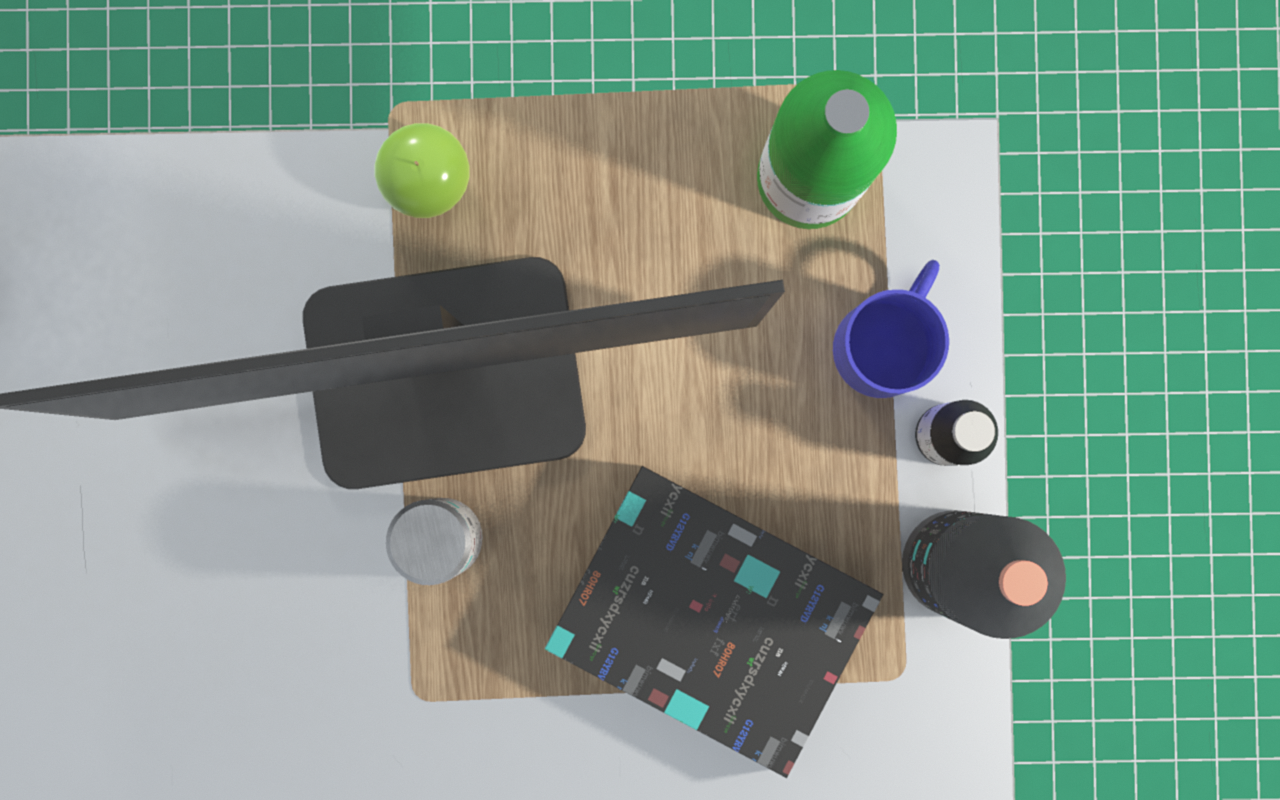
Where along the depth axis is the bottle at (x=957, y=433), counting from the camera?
1.56 m
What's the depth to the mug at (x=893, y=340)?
1.71 m
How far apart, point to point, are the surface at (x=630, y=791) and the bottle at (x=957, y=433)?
0.41 m
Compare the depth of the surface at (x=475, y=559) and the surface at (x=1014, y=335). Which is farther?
the surface at (x=1014, y=335)
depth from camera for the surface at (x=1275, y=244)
2.45 m
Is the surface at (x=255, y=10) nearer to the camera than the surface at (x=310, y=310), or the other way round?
the surface at (x=310, y=310)
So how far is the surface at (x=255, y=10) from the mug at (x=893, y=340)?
1.09 m
